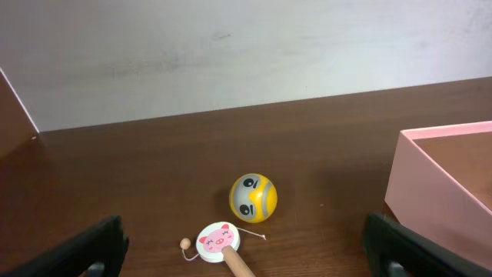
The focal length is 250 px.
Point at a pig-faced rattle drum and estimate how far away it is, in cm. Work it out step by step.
Pixel: (219, 241)
Edges: (216, 261), (228, 223)
Size in pixels = sqrt((228 - 216)^2 + (261 - 223)^2) = 40 px
Real size ≈ 4.5 cm
Depth = focal length * real size / size in pixels = 250 * 4.5 / 40 = 28.1 cm
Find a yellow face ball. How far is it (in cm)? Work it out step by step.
Pixel: (254, 191)
Edges: (242, 219), (264, 176)
Size in pixels = sqrt((264 - 242)^2 + (219 - 176)^2) = 48 px
Real size ≈ 5.6 cm
Depth = focal length * real size / size in pixels = 250 * 5.6 / 48 = 29.2 cm
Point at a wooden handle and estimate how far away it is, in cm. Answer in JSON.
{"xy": [229, 255], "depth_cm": 26.3}
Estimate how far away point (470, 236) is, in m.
0.183
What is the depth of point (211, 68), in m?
0.593
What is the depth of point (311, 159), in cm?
41.0
